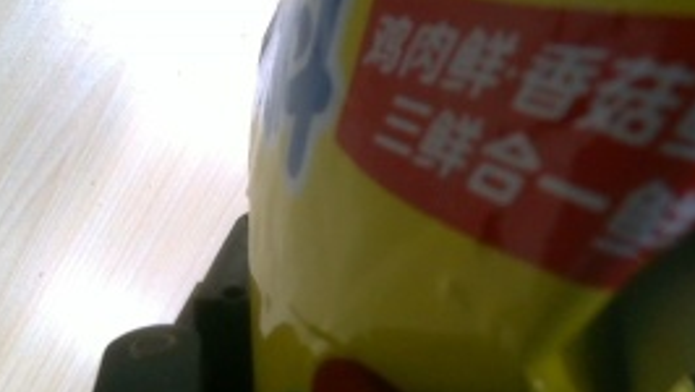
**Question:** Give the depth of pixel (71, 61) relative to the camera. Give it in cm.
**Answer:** 22.6

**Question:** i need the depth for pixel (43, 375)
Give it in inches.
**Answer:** 14.0

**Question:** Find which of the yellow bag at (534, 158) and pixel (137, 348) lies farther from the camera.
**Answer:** pixel (137, 348)

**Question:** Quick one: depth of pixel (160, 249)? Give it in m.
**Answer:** 0.419

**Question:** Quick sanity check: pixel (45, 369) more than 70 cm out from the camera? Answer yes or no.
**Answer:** No

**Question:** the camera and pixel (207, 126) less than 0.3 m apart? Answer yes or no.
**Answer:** No

